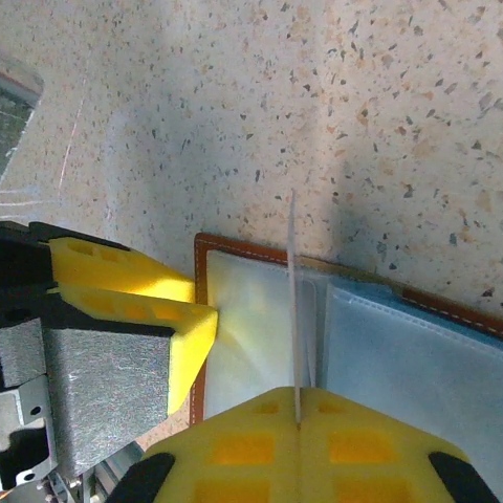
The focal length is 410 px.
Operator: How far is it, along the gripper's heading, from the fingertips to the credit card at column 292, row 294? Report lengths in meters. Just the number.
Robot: 0.041
